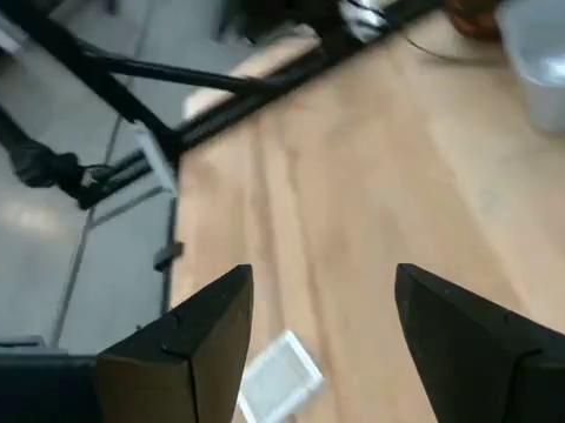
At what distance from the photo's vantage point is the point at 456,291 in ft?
0.273

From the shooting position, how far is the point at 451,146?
17.45 inches

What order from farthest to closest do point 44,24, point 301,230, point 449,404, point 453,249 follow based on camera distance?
point 44,24 > point 301,230 > point 453,249 > point 449,404

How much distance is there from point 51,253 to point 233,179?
2.496m

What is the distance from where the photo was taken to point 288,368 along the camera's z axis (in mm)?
386

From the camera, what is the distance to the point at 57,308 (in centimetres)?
218.4

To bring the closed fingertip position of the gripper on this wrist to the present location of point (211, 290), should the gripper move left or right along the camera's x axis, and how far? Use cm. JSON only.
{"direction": "left", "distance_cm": 2.8}

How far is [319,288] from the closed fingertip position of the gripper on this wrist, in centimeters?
33.6

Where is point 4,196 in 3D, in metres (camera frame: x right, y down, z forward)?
(-2.661, -0.140, 3.633)

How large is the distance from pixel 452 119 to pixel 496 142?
0.066 meters

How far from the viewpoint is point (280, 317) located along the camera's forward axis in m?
0.443

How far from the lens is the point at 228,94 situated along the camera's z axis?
0.728m

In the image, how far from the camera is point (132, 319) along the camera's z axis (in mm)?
1779

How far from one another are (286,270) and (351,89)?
0.306 meters

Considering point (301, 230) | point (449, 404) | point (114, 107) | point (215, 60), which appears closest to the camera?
point (449, 404)

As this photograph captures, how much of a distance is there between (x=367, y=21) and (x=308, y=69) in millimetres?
119

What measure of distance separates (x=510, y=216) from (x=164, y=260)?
47.9cm

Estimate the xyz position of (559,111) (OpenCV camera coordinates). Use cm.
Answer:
(26.7, -9.7, 36.1)

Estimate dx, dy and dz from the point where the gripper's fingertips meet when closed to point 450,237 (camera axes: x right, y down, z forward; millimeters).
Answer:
(160, 8, 278)

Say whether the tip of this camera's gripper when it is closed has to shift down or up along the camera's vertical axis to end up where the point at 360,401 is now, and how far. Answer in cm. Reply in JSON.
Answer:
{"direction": "down", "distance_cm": 15.8}

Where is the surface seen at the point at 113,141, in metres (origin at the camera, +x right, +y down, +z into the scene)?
(-1.300, -0.538, 2.937)

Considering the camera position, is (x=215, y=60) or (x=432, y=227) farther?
(x=215, y=60)

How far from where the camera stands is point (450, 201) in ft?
1.339

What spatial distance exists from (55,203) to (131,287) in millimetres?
1508

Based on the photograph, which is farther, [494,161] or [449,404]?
[494,161]

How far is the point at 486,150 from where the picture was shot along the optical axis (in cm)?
41.7
